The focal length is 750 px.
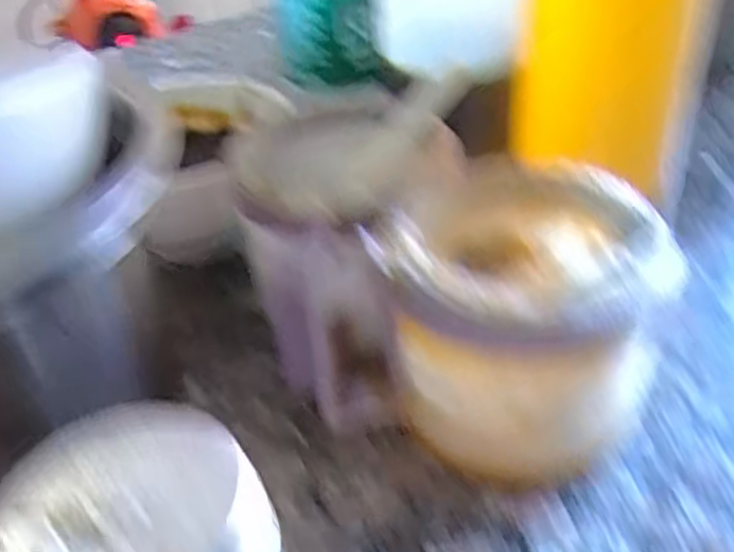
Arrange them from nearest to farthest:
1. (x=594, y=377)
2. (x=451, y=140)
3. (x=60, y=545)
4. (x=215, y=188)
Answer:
1. (x=60, y=545)
2. (x=594, y=377)
3. (x=451, y=140)
4. (x=215, y=188)

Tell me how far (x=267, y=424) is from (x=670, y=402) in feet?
0.485

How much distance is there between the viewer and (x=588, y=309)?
0.686 feet

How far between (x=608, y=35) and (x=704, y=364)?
13.3 centimetres

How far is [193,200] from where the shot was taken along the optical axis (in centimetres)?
32.1

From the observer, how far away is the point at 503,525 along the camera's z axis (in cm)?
23.7

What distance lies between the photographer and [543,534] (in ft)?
0.762

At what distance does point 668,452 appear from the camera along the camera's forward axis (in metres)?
0.255

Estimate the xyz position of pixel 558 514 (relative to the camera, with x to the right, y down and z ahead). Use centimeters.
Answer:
(6.0, 7.5, 23.7)

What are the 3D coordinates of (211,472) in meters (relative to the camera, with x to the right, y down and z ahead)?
(-0.031, 0.040, 0.152)

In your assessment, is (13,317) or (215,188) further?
(215,188)

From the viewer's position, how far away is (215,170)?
0.316m

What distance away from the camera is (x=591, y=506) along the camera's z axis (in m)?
0.239

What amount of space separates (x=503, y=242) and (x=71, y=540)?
0.187 metres

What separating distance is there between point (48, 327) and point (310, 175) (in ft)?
0.408

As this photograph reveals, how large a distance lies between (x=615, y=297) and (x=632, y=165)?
154 mm

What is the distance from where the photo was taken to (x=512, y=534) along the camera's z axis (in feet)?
0.767

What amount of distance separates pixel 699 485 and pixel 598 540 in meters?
0.042

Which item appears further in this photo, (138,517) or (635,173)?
(635,173)

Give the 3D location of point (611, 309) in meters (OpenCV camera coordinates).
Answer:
(0.068, 0.009, 0.209)

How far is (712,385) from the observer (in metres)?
0.280

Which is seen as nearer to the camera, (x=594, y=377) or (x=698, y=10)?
(x=594, y=377)

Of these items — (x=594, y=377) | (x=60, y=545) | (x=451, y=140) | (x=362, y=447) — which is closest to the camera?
(x=60, y=545)
